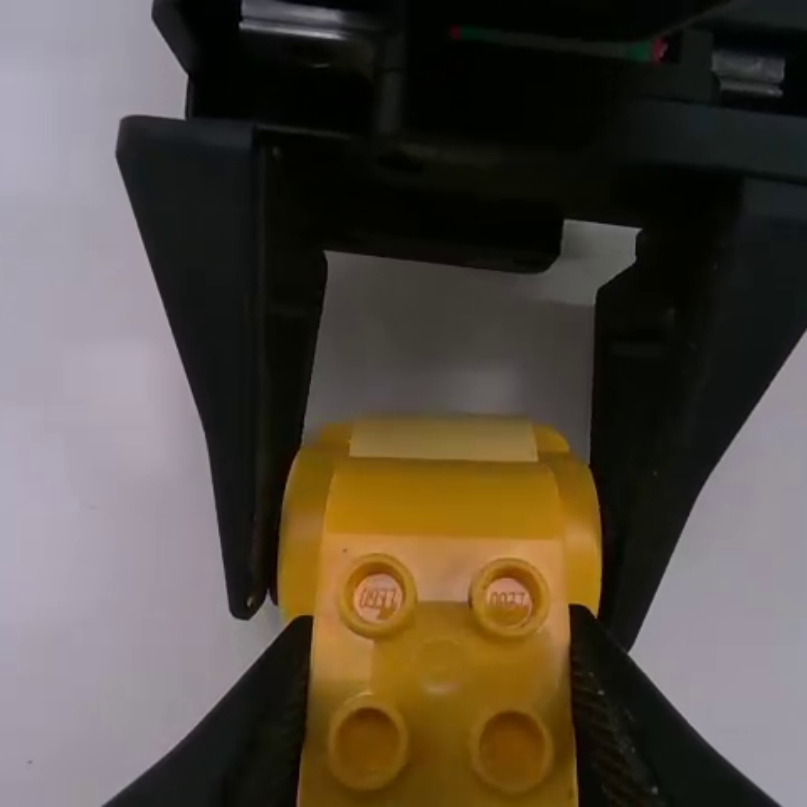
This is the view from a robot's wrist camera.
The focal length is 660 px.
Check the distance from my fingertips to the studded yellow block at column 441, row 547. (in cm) Approximately 2.0 centimeters
